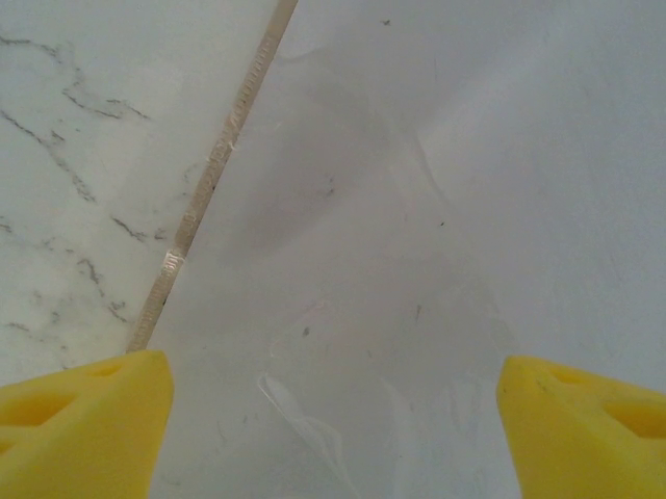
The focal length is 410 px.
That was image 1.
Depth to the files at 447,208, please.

Around 13.6 centimeters.

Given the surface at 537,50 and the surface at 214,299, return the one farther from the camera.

I think the surface at 537,50.

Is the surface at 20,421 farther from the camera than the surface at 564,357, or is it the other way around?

The more distant is the surface at 564,357.

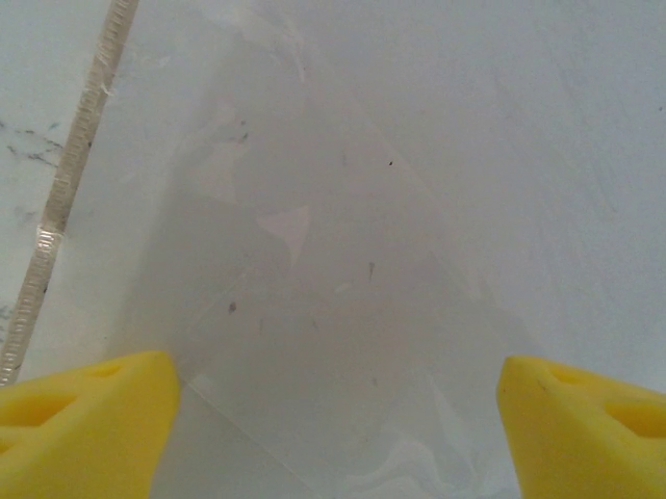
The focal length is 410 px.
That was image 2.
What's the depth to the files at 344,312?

About 11.4 centimeters.

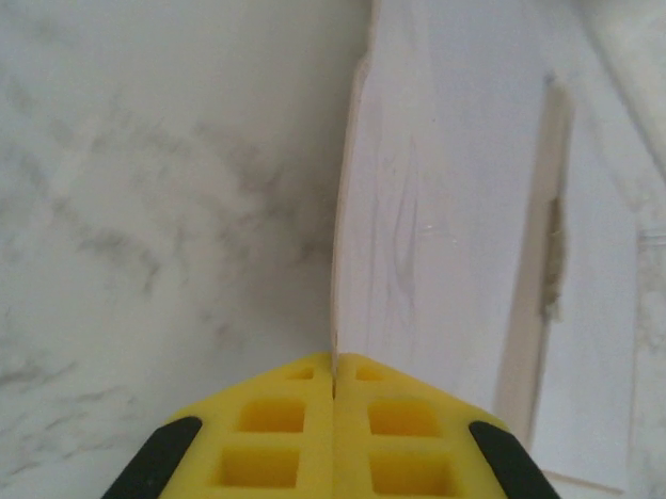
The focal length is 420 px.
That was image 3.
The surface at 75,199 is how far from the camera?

Looks like 11.8 centimeters.

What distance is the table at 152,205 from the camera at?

Roughly 13.2 centimeters.

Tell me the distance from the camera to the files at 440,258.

Around 23.0 centimeters.

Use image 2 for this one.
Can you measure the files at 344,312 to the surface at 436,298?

Looks like 3.0 centimeters.

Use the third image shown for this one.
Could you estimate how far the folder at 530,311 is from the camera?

It's about 29.8 centimeters away.

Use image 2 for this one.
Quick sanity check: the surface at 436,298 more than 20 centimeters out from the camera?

No.

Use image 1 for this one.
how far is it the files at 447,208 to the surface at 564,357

It comes to 7.4 centimeters.

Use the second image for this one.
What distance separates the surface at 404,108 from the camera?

11.9 centimeters, roughly.

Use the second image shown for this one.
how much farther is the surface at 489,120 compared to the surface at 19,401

Just about 5.9 centimeters.

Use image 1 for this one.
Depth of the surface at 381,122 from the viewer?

It's 12.9 centimeters away.

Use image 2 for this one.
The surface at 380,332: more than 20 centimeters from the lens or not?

No.

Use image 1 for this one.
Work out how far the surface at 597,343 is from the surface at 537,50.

Approximately 11.4 centimeters.

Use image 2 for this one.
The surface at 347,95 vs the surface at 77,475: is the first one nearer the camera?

No.

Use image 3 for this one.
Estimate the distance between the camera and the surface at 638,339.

Roughly 47.1 centimeters from the viewpoint.

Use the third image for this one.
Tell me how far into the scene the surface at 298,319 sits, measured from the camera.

I'd say 16.6 centimeters.

